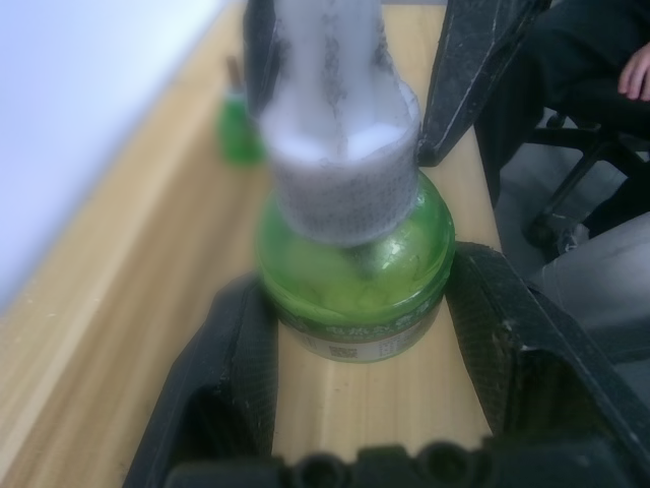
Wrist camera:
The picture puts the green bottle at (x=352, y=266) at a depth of 7.2cm.
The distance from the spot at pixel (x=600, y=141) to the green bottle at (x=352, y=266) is 110.0cm.
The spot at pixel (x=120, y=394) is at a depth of 19.7cm.
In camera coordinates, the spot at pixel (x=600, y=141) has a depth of 93.2cm.
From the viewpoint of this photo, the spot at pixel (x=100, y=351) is 21.1cm away.
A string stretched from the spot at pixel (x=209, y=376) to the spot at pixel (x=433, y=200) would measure 5.2cm.
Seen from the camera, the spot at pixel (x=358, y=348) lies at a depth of 8.2cm.
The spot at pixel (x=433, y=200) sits 8.0cm from the camera.
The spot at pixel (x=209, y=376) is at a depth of 6.3cm.
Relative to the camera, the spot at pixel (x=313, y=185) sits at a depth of 6.2cm.
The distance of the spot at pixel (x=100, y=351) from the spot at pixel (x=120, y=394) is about 2.9cm.
